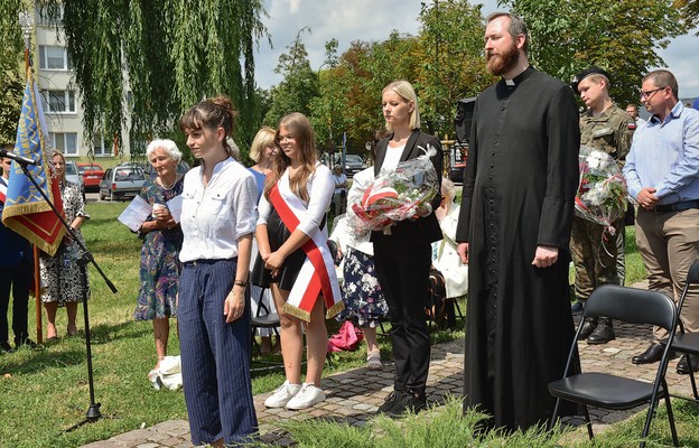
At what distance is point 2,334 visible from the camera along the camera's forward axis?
321 inches

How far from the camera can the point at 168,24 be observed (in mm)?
15445

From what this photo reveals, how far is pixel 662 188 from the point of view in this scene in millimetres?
6199

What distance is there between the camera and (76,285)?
8875 millimetres

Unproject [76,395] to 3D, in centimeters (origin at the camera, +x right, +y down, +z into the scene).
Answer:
(-219, 138, 635)

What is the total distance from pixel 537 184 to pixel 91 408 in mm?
3516

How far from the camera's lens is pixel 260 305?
749 cm

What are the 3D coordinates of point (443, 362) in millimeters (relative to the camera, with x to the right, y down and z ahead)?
(817, 1208, 6918)

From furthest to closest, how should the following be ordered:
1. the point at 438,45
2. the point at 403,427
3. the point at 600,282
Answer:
1. the point at 438,45
2. the point at 600,282
3. the point at 403,427

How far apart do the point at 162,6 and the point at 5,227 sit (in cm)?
839

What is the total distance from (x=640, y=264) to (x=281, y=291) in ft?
23.9

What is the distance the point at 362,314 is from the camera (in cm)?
672

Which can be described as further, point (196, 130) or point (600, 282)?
point (600, 282)

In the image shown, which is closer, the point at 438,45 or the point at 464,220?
the point at 464,220

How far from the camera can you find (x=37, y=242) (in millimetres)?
8133

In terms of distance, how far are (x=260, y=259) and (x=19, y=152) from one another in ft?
10.9

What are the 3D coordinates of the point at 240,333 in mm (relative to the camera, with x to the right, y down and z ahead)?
(-610, 610, 4426)

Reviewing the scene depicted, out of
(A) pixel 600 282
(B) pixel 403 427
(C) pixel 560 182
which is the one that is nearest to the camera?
(B) pixel 403 427

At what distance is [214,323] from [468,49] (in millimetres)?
21774

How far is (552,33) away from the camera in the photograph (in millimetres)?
11375

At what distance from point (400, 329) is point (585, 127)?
3.21 meters

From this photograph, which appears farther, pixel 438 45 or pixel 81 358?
pixel 438 45

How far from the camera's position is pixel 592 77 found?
7.26 meters
